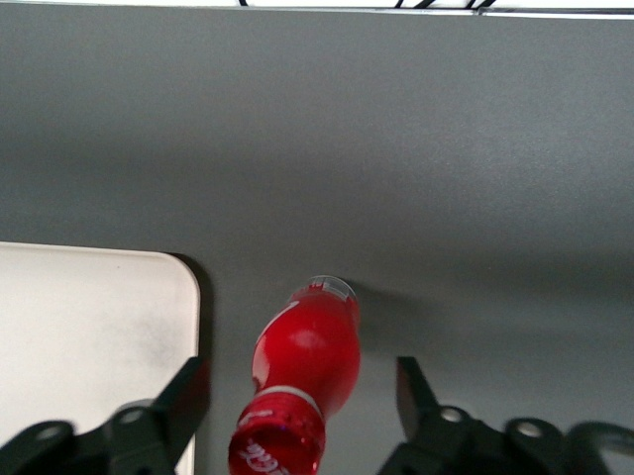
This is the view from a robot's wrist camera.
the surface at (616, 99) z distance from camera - 11 inches
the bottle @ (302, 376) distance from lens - 6 inches
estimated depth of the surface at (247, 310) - 12 inches
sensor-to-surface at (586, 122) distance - 11 inches
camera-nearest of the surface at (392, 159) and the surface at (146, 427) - the surface at (146, 427)
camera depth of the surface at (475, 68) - 11 inches
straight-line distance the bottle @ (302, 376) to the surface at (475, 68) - 10 inches
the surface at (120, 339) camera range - 12 inches
